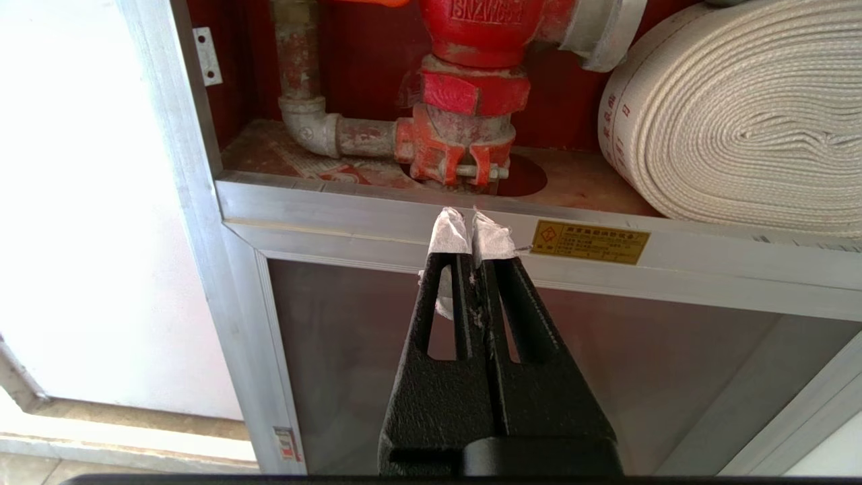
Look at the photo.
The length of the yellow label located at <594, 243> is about 3.5 inches.
